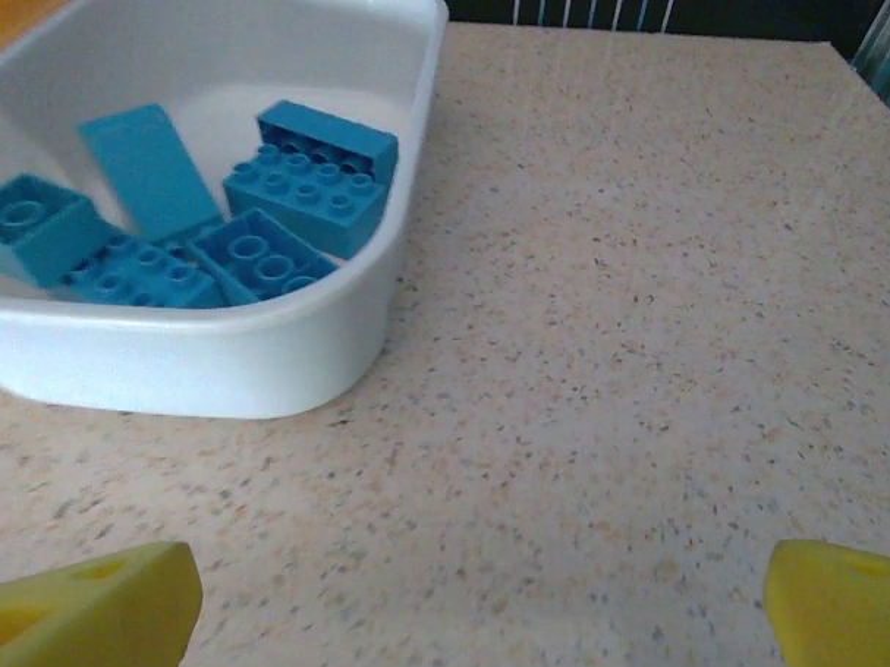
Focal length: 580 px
The white container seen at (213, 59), left or right of the fingertips, and how much? Reply in plain English. Estimate: 14.2cm to the left.
In the end effector frame, what up/down move lines me up with the white container? Reply in plain English. Move 8.1cm up.
How far must the jaws travel forward to reach the level of the white container? Reply in plain English. 27.8cm forward.
